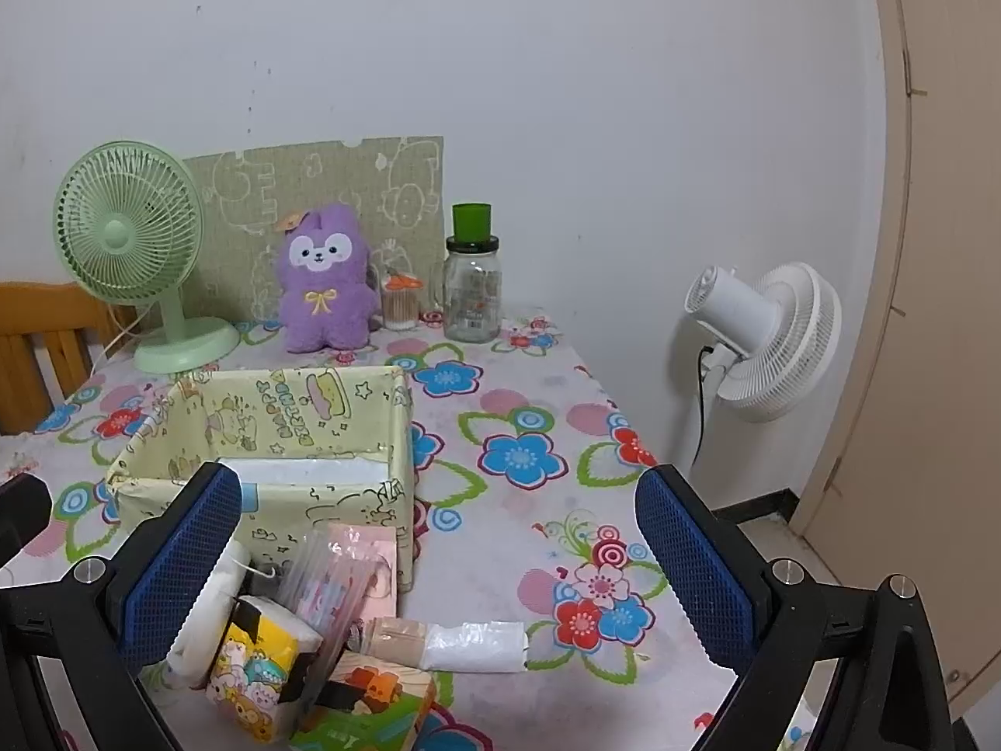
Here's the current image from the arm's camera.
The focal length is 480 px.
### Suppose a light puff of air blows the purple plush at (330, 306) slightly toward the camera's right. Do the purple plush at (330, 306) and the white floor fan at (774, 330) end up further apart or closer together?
Closer together

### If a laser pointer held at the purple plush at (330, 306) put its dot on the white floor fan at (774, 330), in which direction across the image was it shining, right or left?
Right

